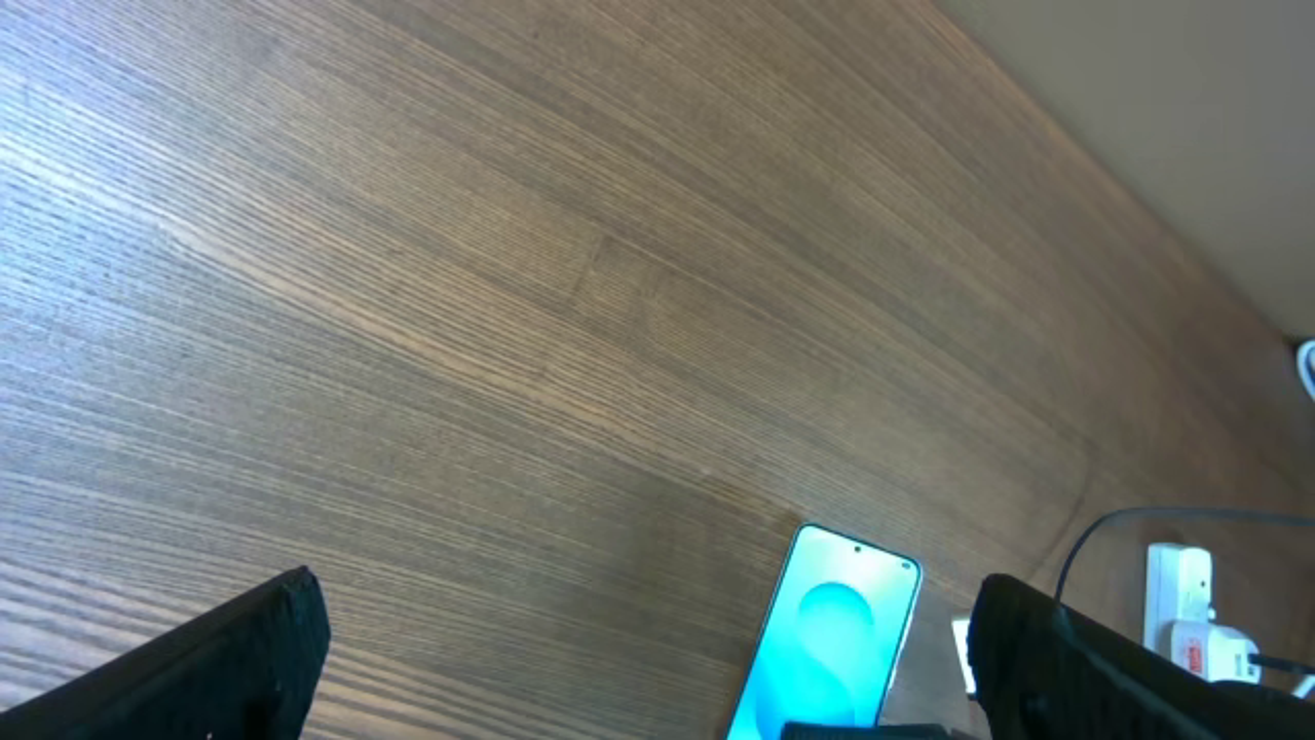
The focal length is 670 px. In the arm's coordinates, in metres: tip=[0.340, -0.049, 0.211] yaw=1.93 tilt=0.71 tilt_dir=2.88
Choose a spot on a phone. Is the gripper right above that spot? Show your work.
Phone: at (837, 619)
Where the gripper would land: (428, 491)
Offset right in the picture ≈ 0.206 m
Offset up in the picture ≈ -0.069 m
Picture right, in the arm's axes = (cos(yaw), sin(yaw)) = (cos(1.93), sin(1.93)) = (-0.352, 0.936)
Picture up, in the arm's axes = (-sin(yaw), cos(yaw)) = (-0.936, -0.352)
Move = offset right × picture right + offset up × picture up = 0.206 × (-0.352, 0.936) + (-0.069) × (-0.936, -0.352) = (-0.008, 0.217) m
Goal = tip + move = (0.340, -0.049) + (-0.008, 0.217) = (0.332, 0.168) m
Distance to move = √((-0.008)² + 0.217²) = 0.217 m
Lined up (within 0.02 m)? 0.217 ≥ 0.02, so no
